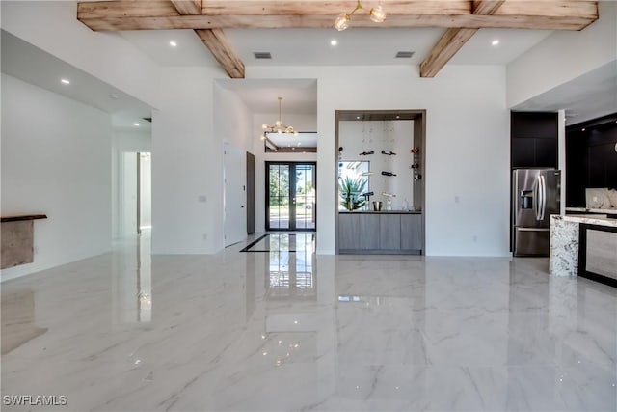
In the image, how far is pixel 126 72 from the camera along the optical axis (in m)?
5.00

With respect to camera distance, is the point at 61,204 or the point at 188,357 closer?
the point at 188,357

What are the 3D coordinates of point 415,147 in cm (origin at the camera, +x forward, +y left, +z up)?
(617, -217, 119)

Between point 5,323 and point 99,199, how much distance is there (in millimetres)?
3845

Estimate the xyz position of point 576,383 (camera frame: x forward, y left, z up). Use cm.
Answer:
(191, -168, -111)

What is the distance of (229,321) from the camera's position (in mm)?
2859

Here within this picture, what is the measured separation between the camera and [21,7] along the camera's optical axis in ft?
10.9

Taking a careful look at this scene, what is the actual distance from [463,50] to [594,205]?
5531 mm

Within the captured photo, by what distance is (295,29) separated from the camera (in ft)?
14.7

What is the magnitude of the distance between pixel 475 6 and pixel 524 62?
7.44 feet

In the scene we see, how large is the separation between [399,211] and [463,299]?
104 inches

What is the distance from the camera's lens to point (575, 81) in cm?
445

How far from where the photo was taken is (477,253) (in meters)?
5.88

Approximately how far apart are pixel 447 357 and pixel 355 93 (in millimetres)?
4907

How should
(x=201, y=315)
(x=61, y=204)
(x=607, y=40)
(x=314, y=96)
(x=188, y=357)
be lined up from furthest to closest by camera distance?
(x=314, y=96) → (x=61, y=204) → (x=607, y=40) → (x=201, y=315) → (x=188, y=357)

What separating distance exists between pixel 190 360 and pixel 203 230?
13.4 ft

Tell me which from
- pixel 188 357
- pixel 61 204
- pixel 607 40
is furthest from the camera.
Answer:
pixel 61 204

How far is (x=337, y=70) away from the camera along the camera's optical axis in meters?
5.85

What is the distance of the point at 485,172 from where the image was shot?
5.84 m

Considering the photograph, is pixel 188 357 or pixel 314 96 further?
pixel 314 96

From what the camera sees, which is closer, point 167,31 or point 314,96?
point 167,31

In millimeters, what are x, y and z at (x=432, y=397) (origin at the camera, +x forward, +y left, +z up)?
(1786, -725, -1118)

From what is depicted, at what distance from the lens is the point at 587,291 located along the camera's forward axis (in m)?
3.73
